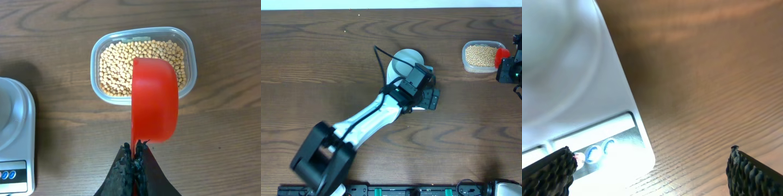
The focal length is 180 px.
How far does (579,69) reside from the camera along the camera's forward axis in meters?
0.132

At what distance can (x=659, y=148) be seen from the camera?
0.182m

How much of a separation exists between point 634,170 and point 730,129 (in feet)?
0.390

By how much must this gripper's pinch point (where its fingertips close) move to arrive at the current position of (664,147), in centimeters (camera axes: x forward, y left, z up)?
(8.8, -1.3, -1.7)

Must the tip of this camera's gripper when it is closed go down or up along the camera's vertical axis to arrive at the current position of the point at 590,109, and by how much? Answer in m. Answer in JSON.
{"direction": "up", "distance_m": 0.024}

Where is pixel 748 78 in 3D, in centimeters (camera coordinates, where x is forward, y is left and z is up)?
(21.6, -11.8, 2.4)

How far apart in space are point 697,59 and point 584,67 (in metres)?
0.123

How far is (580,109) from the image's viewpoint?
0.468ft

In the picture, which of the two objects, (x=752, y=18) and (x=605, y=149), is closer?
(x=605, y=149)

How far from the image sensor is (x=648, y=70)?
18.4 centimetres

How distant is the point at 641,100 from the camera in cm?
18.0

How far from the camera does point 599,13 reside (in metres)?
0.143

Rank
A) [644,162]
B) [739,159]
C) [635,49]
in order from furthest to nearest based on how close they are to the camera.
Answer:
1. [635,49]
2. [644,162]
3. [739,159]

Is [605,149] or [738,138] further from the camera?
[738,138]

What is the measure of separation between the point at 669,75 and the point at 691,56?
35mm

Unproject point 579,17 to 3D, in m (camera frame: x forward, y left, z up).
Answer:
(0.130, 0.054, 0.059)

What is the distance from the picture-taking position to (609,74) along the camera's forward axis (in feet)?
0.493

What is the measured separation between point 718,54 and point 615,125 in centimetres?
14.3

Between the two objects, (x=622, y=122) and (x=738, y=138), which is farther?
(x=738, y=138)

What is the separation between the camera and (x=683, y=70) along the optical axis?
0.636ft

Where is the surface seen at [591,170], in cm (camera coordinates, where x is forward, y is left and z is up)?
(14.7, 5.1, -6.1)

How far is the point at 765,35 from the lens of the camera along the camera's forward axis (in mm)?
227

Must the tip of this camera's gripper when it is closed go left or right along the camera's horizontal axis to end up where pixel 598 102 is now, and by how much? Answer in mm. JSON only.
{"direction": "left", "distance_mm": 44}

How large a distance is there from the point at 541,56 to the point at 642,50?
0.094m

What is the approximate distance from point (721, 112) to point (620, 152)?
122mm

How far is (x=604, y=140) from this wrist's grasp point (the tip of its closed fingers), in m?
0.067

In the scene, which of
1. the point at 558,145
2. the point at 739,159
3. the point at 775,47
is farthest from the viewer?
the point at 775,47
